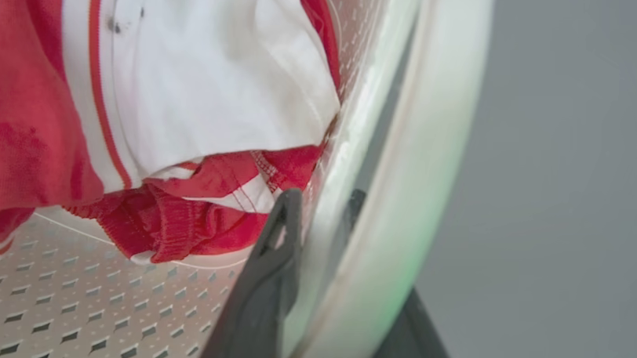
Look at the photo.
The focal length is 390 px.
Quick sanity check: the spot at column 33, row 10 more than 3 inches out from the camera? Yes
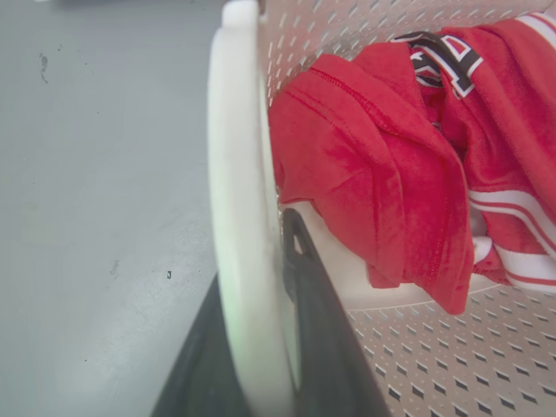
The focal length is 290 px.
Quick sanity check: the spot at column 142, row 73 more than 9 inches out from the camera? Yes
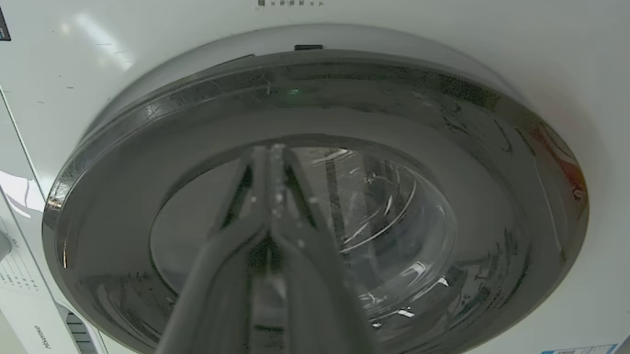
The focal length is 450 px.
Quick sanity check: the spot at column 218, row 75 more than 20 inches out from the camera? No
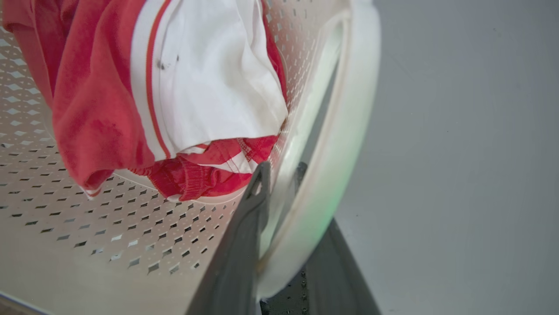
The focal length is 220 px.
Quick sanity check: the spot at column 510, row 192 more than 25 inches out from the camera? No
